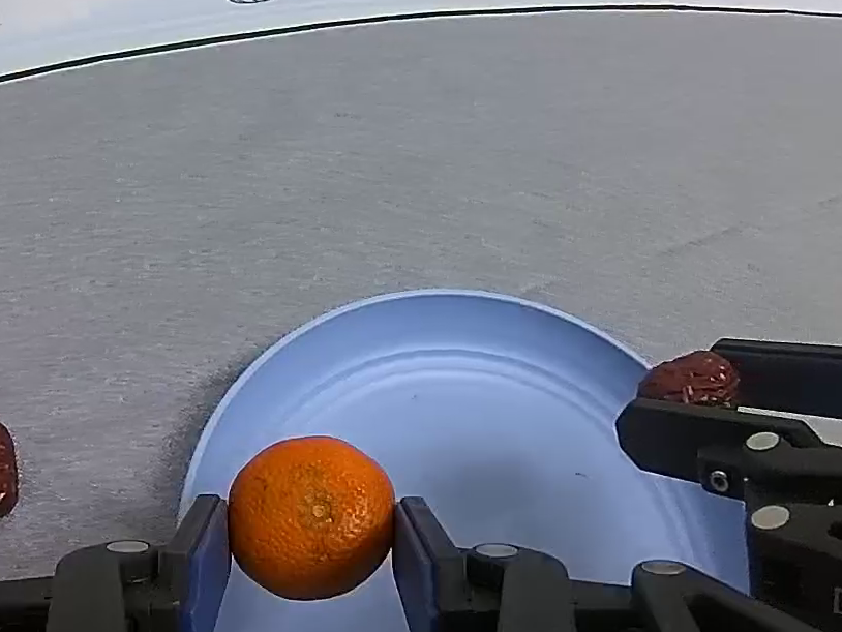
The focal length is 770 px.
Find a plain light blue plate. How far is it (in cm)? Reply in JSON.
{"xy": [504, 383], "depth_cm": 28.7}
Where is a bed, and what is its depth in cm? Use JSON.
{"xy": [339, 197], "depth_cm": 34.4}
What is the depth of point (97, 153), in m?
0.338
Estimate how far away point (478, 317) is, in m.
0.286
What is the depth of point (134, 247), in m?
0.309
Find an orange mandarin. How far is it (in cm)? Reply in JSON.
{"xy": [310, 528], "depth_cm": 14.2}
